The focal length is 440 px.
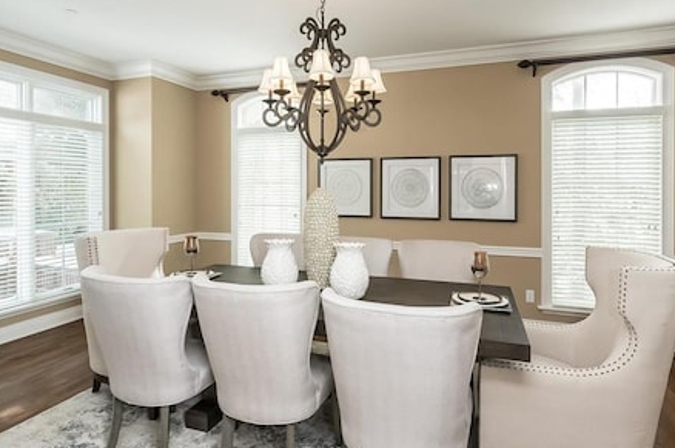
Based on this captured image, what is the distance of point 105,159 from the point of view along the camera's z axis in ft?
15.6

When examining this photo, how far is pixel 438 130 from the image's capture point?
4.33 m

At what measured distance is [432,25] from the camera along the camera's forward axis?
11.5 ft

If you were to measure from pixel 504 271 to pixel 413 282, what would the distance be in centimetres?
170

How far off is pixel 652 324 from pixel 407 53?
10.9ft

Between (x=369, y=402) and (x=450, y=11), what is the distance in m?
2.87

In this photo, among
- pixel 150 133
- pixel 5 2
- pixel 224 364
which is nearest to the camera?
pixel 224 364

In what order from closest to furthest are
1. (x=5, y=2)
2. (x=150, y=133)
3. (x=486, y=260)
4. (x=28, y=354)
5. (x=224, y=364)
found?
(x=224, y=364) → (x=486, y=260) → (x=5, y=2) → (x=28, y=354) → (x=150, y=133)

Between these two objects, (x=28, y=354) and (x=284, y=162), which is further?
(x=284, y=162)

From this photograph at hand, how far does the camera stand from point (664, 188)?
146 inches

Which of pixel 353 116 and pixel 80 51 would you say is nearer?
pixel 353 116

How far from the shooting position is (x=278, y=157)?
5020 millimetres

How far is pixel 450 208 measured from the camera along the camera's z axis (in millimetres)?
4323

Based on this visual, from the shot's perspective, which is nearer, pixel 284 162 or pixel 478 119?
pixel 478 119

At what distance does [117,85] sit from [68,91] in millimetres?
542

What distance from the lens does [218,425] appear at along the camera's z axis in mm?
2670

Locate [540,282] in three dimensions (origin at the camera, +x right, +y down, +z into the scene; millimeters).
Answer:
(1880, 530, 4091)

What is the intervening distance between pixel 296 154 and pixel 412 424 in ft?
12.2

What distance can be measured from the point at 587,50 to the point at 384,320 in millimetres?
3597

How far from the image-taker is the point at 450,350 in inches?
59.8

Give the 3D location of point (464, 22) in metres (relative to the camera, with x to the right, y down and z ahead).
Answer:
(1.04, -1.65, 3.44)

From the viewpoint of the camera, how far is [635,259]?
205 cm

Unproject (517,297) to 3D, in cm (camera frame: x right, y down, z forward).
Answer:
(170, 69, 419)
